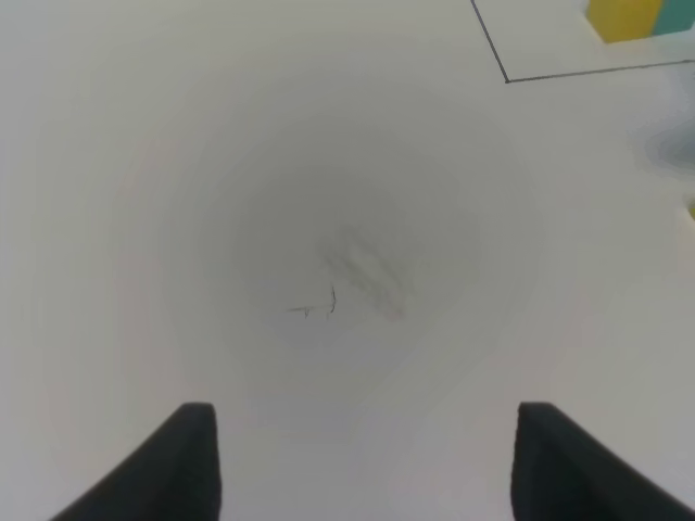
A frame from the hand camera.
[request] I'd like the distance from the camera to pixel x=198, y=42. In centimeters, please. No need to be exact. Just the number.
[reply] 49
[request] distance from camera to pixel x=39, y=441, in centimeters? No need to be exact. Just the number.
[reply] 32
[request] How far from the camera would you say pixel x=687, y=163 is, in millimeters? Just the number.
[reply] 410
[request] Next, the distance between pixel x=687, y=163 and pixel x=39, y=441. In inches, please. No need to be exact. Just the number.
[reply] 16
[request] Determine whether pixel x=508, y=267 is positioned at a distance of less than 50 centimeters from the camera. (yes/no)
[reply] Yes
